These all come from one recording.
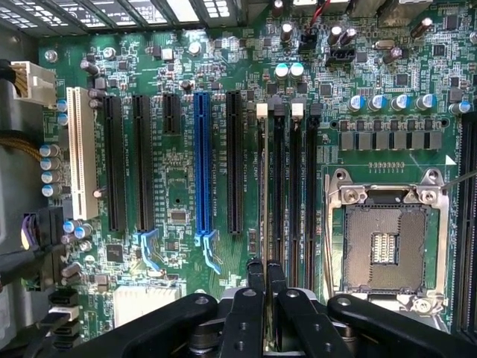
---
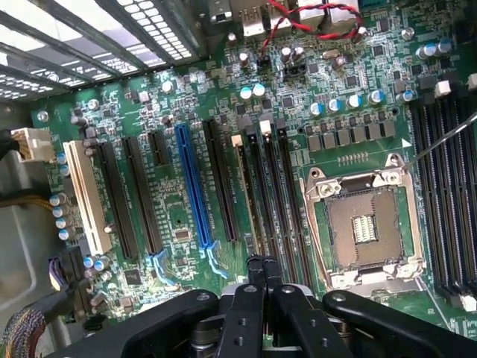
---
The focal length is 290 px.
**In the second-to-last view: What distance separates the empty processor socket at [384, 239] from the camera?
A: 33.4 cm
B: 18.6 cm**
B

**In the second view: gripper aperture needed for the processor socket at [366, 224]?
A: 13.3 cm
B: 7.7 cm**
B

